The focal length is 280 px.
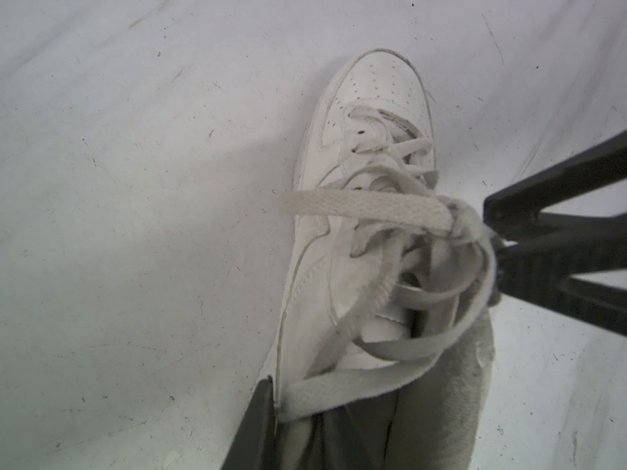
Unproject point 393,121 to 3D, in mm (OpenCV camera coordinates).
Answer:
(43, -59, 161)

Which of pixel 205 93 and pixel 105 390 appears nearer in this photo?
pixel 105 390

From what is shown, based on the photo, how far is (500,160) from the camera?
0.256 metres

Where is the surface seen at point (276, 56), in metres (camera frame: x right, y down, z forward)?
(-0.029, -0.130, 0.216)

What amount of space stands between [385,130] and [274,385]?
12.6 centimetres

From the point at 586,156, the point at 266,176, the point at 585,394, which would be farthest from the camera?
the point at 585,394

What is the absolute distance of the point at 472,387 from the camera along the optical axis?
0.314 ft

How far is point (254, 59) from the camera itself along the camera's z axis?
211mm

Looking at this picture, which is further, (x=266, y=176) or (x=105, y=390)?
(x=266, y=176)

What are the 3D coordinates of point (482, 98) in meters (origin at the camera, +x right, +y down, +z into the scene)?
(0.149, -0.115, 0.268)

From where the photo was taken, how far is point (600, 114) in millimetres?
308

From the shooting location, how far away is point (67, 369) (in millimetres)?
140

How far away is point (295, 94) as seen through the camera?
0.213 meters

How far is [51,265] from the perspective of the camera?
0.147m

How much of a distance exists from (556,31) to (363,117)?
0.317m

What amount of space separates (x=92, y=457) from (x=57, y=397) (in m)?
0.034

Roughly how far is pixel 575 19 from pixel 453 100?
0.713 ft

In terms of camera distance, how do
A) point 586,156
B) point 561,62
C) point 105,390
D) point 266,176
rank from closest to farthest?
1. point 586,156
2. point 105,390
3. point 266,176
4. point 561,62

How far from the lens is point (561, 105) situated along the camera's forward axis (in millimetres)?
295

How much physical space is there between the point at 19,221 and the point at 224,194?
115 millimetres

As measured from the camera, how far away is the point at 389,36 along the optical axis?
25.4 centimetres

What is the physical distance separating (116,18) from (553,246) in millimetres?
270

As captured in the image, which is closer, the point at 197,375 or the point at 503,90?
the point at 197,375
